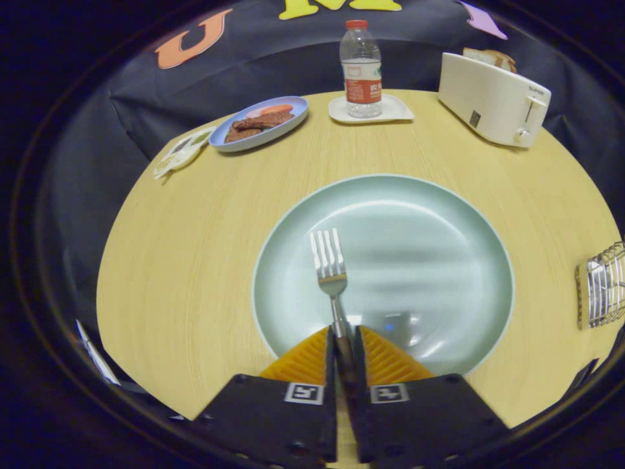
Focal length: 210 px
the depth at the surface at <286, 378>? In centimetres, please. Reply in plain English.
7.7 cm or so.
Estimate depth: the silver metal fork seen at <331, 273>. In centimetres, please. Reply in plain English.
17.0 cm or so.
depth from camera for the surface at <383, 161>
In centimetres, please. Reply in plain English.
I'd estimate 23.6 cm.
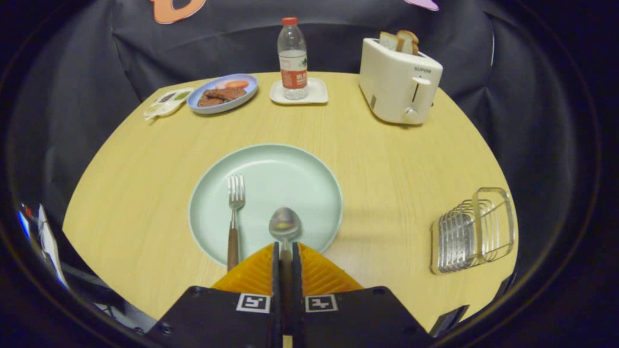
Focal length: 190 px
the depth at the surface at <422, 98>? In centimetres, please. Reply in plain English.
29.1 cm or so.
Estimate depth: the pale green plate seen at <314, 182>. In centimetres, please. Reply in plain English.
26.7 cm or so.
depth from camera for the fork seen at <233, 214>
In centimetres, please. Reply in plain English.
I'd estimate 23.1 cm.
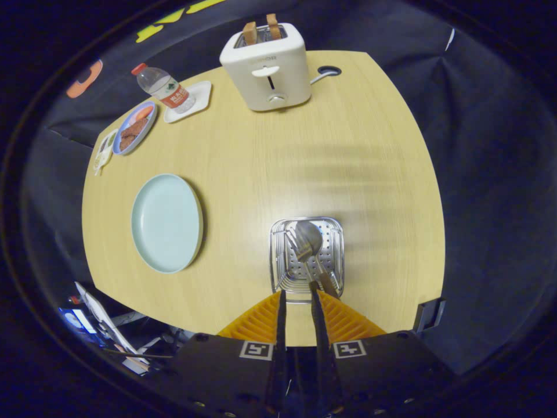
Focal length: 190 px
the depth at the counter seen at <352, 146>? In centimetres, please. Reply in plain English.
28.0 cm or so.
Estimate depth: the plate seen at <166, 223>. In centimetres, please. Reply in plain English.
32.5 cm or so.
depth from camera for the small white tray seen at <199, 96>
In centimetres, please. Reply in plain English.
I'd estimate 34.6 cm.
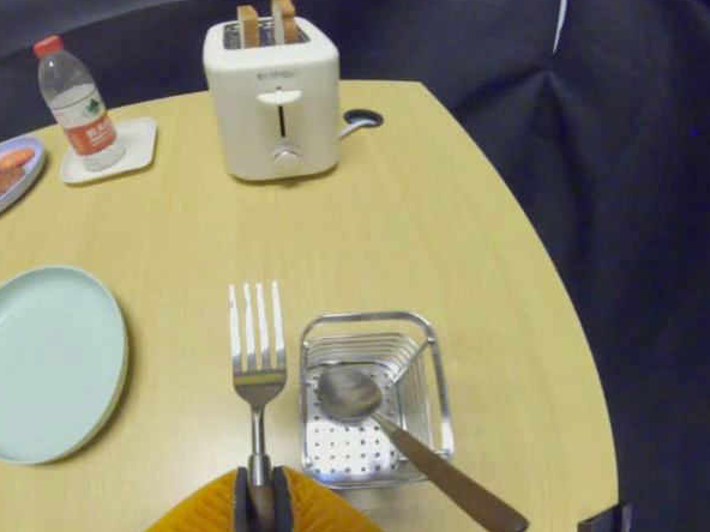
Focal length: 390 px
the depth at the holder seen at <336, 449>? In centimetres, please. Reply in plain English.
23.9 cm or so.
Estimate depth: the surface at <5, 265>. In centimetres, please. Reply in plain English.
30.7 cm or so.
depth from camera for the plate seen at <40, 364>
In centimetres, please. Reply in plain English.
I'd estimate 24.3 cm.
